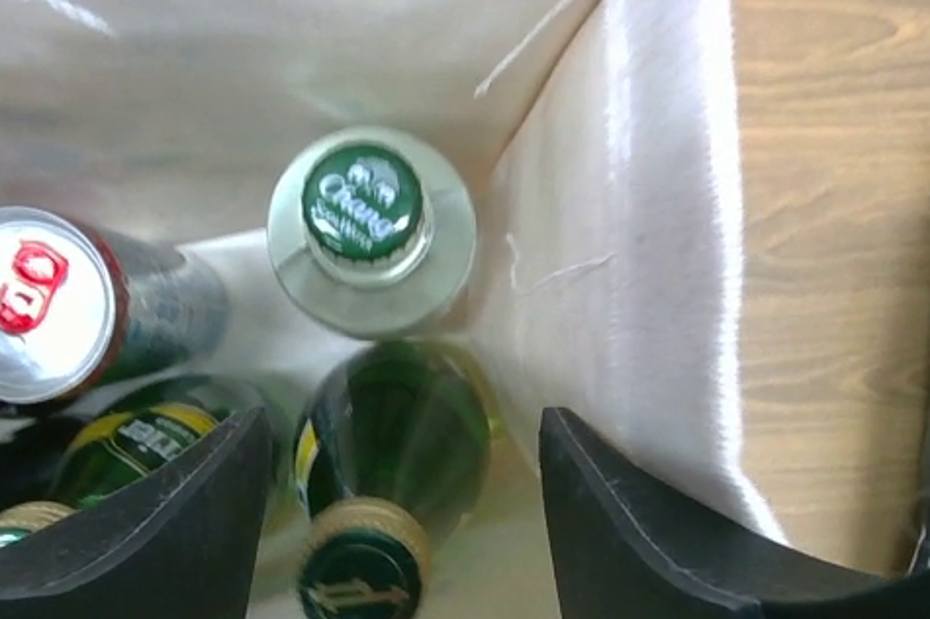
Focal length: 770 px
Is the can near (18, 300) rightward of where the gripper currently is?
1: Yes
2: No
Answer: 2
Is the can near (18, 300) still farther away than 100 mm along the line the tool tip is pointing?
1: No
2: Yes
Answer: 1
